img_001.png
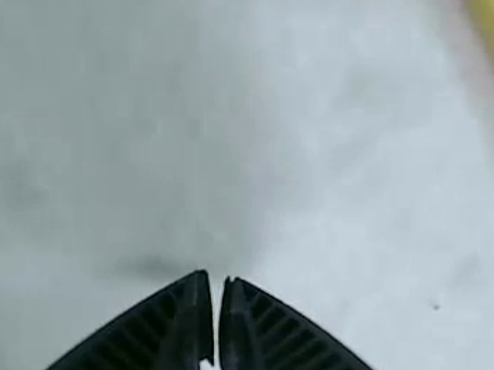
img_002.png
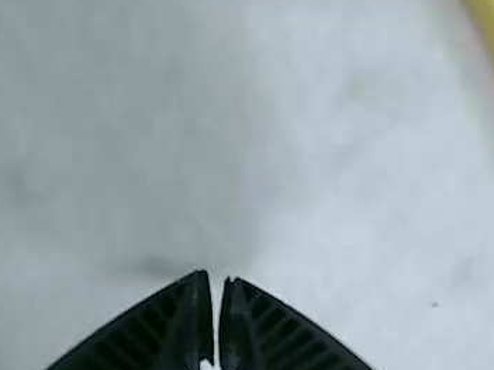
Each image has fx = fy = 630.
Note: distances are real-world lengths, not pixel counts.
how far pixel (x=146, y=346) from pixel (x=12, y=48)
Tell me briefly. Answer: They're about 60 millimeters apart.
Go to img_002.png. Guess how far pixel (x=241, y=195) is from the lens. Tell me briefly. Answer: Maybe 127 millimeters.
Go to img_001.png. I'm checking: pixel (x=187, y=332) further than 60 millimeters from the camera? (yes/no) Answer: yes
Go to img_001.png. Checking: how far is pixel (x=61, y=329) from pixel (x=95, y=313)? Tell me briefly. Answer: roughly 8 millimeters
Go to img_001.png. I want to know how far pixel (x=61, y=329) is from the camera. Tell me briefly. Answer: Roughly 135 millimeters from the viewpoint.
